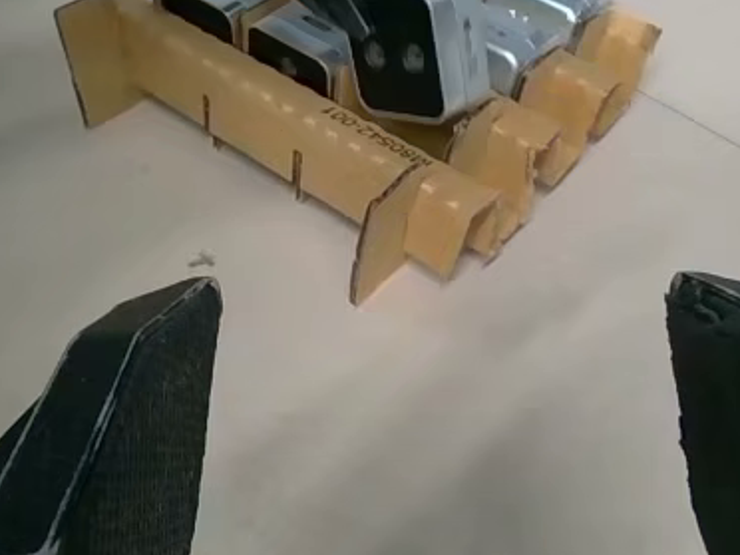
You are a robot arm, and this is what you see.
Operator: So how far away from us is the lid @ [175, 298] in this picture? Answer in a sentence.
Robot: I don't see the lid anywhere in the frame.
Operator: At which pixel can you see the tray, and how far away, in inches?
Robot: [257, 100], 10.8 inches
